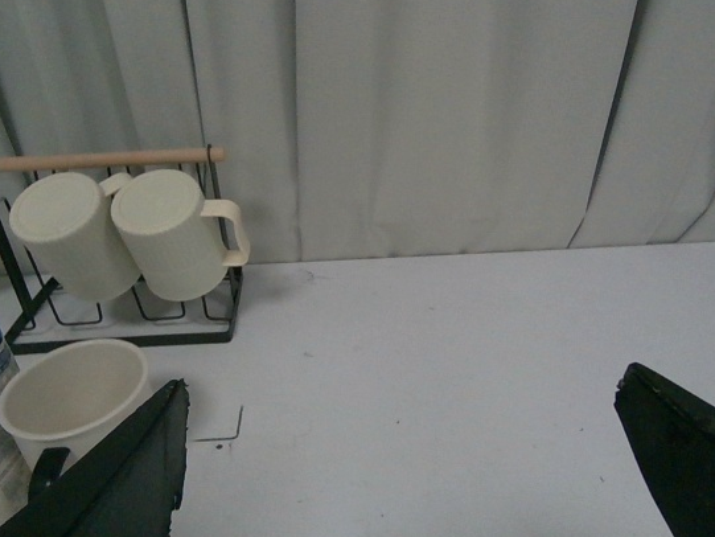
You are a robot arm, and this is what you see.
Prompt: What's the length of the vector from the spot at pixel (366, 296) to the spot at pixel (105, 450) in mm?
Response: 504

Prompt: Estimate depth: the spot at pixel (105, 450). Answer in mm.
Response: 77

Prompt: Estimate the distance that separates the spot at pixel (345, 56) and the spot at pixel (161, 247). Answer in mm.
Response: 242

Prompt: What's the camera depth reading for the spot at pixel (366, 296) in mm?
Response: 578

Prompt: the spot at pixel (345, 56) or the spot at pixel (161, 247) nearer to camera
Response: spot at pixel (161, 247)

